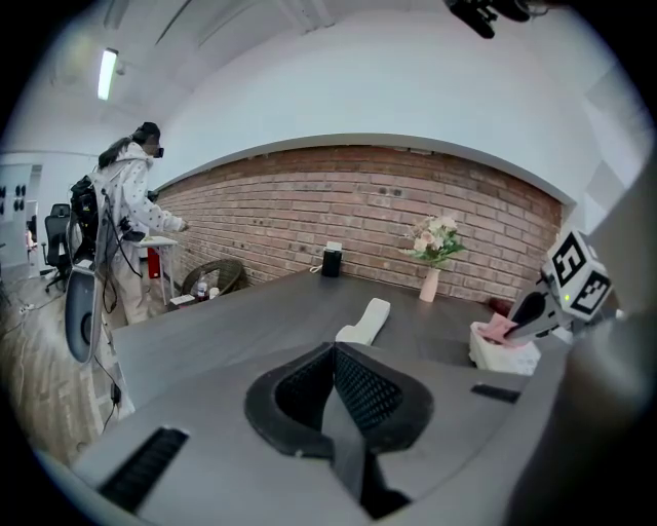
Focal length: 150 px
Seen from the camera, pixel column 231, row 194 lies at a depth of 1019 mm.
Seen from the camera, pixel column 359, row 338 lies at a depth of 208 mm.
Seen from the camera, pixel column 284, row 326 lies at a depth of 282 mm.
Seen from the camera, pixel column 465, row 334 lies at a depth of 308 mm.
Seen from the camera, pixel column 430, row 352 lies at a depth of 243 mm.
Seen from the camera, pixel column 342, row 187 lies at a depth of 752 mm.
